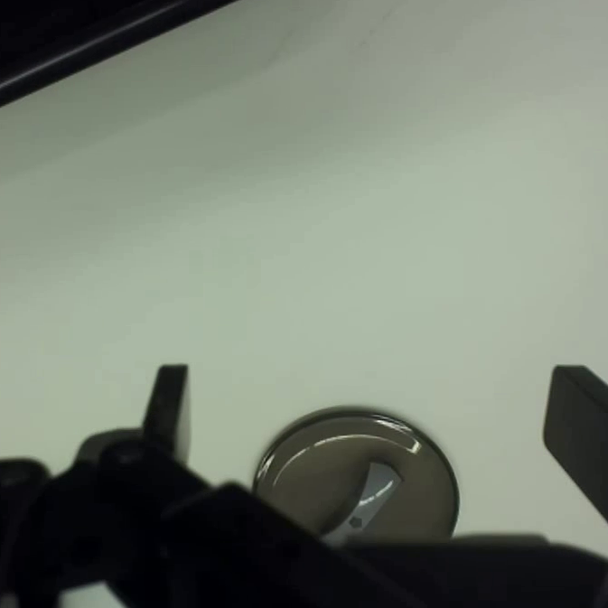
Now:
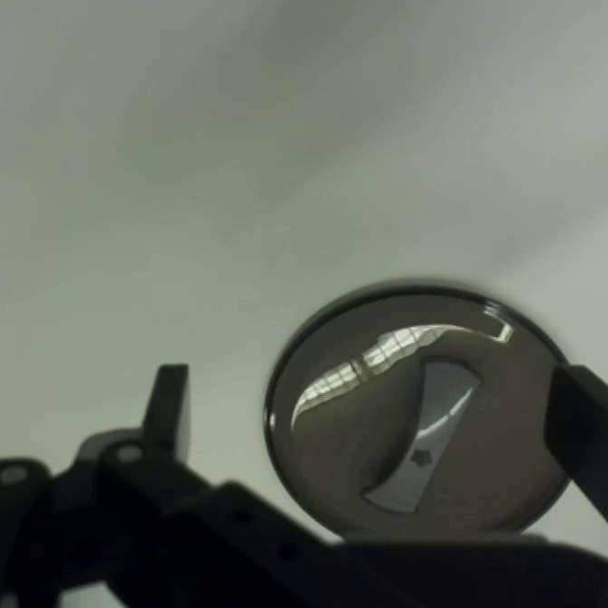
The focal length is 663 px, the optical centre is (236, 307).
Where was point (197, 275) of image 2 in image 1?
[236, 374]
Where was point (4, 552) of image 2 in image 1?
on the gripper
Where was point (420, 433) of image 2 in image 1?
[358, 505]
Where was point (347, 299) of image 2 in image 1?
[330, 410]
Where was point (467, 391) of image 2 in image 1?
[392, 484]
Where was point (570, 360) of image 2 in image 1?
[457, 476]
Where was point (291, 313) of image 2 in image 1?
[291, 411]
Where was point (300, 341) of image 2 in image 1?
[293, 430]
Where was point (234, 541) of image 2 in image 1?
on the gripper
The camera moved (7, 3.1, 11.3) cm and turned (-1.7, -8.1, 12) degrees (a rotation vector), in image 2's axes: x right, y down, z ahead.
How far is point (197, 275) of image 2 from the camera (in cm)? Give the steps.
Same point in image 1: (236, 374)
Lens distortion: small
Corrected for the turn = (236, 374) rotated by (1.7, 8.1, -12) degrees = (342, 344)
Disparity in x = 342 - 197 = 145 px
Pixels from centre = 342 - 236 = 106 px
Depth = (focal length · move right - pixels from centre · move ahead) / disparity = (663 · 7 - 106 · 11.3) / 145 = (4641 - 1197.8) / 145 = 3443.2 / 145 = 23.7 cm
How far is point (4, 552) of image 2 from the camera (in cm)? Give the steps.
Same point in image 1: it moves with the camera, so can't triangulate
Depth by eye ≈ 9.1 cm
